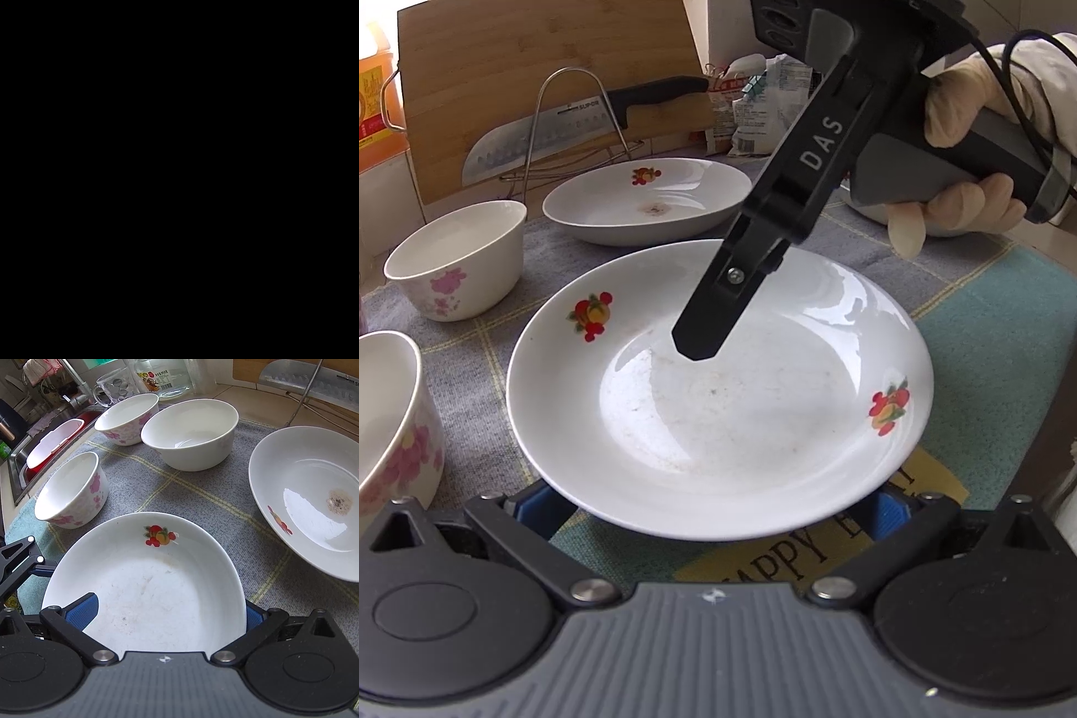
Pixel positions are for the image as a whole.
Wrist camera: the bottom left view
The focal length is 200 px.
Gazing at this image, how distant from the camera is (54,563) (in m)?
0.17

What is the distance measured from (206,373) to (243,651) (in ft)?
1.41

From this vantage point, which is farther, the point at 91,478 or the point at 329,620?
the point at 91,478

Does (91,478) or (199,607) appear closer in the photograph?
(199,607)

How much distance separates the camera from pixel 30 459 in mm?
463

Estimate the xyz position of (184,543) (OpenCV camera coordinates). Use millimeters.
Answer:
(4, 4, 150)

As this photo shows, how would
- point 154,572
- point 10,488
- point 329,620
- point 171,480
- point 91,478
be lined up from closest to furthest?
point 329,620 < point 154,572 < point 91,478 < point 171,480 < point 10,488

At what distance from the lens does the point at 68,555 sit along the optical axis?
6.18 inches

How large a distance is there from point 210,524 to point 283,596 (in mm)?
93

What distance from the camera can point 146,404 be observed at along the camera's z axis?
0.923 feet

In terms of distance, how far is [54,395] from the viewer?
0.74 metres

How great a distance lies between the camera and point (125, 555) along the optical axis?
16.8cm

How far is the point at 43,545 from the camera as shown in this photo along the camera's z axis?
0.25 m

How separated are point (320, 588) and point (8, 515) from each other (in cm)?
57.0

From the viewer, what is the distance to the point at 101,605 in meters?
0.16

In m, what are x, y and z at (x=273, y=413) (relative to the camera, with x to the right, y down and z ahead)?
(0.148, -0.194, 0.252)

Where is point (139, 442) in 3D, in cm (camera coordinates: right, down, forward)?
(-5.9, -14.6, 28.1)

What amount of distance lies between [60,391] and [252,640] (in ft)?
3.65

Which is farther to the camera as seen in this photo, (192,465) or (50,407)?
(50,407)

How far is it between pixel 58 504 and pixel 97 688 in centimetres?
26.8

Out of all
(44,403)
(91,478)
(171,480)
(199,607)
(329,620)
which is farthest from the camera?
(44,403)

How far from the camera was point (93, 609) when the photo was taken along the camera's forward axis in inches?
4.56

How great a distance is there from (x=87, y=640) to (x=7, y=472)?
2.815 feet
